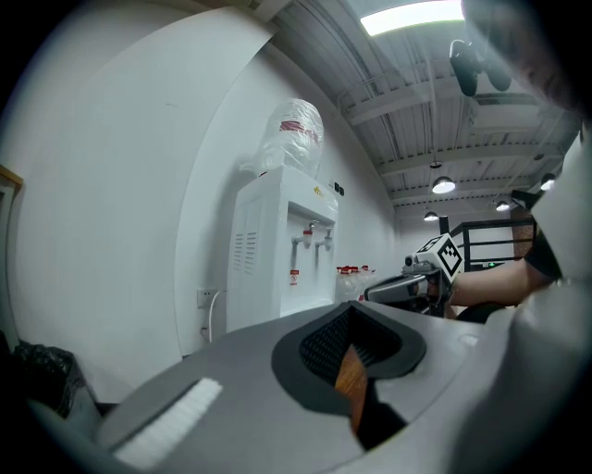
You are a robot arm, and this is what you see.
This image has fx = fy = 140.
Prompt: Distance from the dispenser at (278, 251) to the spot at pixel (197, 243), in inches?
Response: 18.4 inches

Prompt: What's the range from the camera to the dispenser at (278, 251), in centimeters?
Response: 31.8 centimeters

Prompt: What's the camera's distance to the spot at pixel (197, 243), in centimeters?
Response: 54.5 centimeters

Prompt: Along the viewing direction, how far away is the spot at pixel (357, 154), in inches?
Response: 85.9 inches

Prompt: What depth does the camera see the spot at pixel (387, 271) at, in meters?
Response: 3.592 meters

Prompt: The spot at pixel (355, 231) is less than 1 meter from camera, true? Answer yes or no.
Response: No

